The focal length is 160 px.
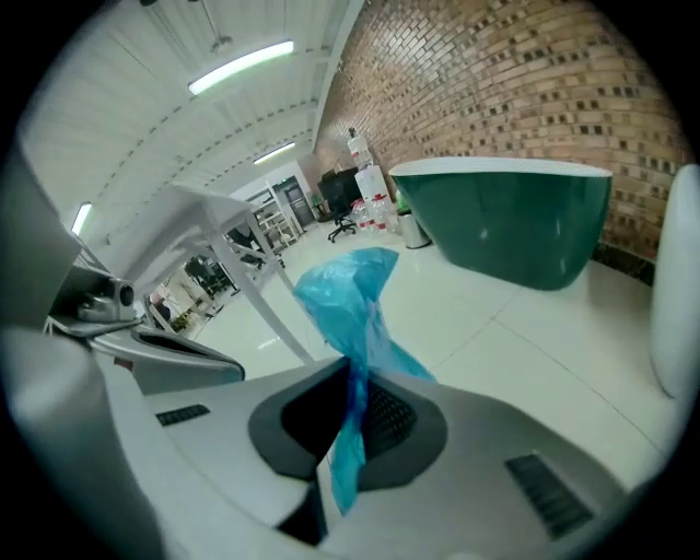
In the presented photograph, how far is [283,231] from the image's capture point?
4.52m

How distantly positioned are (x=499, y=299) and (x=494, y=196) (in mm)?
429

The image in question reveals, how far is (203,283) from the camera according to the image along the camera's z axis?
124.16 inches

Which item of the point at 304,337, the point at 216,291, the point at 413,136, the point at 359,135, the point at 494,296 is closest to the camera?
the point at 494,296

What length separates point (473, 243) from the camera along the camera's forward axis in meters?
0.67

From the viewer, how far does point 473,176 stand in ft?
1.53

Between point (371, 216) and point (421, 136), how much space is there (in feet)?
3.22

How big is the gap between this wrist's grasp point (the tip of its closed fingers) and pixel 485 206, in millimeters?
728

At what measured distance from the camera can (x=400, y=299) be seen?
0.86m

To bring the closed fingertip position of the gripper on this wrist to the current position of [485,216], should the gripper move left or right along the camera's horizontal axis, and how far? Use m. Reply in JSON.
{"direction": "right", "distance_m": 0.539}

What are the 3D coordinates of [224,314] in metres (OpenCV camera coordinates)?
(-1.785, 0.533, 1.936)

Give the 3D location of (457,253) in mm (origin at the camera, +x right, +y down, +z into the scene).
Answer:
(583, -129, 803)

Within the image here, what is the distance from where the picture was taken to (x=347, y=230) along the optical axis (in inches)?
117.30

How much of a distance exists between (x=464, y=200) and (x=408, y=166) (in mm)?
703

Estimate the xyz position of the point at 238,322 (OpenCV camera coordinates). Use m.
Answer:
(-1.186, 0.479, 1.492)

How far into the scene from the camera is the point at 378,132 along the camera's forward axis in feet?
5.15

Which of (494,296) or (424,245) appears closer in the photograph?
(494,296)

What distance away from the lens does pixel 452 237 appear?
767 mm

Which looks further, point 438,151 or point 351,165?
point 351,165

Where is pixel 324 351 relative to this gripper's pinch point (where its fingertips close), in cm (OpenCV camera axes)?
(-12.7, 31.6, 64.9)

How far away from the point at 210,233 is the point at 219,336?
175.0 centimetres

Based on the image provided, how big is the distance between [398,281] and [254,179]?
17.584 ft

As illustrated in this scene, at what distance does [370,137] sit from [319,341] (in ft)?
7.90

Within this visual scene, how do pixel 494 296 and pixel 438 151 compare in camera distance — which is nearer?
pixel 494 296

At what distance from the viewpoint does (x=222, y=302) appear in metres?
2.53

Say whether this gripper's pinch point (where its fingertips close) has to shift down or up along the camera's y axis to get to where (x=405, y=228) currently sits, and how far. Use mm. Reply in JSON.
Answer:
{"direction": "up", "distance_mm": 448}

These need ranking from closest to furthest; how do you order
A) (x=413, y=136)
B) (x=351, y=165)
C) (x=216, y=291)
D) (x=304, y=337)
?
(x=304, y=337)
(x=413, y=136)
(x=351, y=165)
(x=216, y=291)
